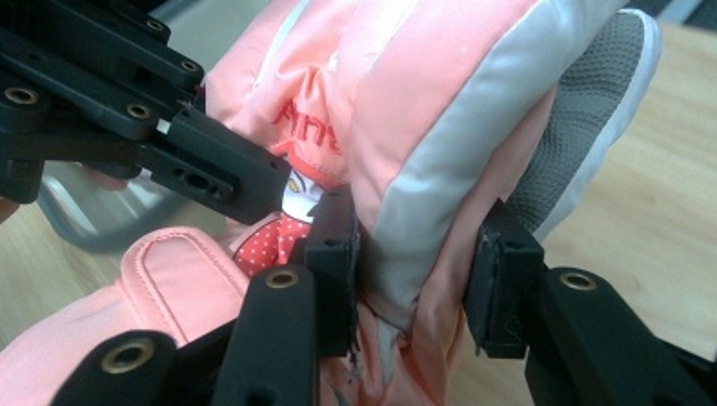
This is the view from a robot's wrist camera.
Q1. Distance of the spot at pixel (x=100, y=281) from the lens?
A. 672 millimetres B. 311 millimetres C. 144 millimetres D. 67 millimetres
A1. B

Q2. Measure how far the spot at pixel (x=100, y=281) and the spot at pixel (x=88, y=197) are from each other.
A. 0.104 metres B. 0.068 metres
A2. B

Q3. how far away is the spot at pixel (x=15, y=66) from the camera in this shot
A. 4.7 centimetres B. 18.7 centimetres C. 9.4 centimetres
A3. C

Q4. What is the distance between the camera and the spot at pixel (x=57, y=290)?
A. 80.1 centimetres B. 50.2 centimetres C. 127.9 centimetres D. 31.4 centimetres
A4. D

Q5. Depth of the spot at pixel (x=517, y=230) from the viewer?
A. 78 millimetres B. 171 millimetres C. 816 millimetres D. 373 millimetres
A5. A

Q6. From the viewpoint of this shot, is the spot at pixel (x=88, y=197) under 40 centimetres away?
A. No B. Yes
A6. B

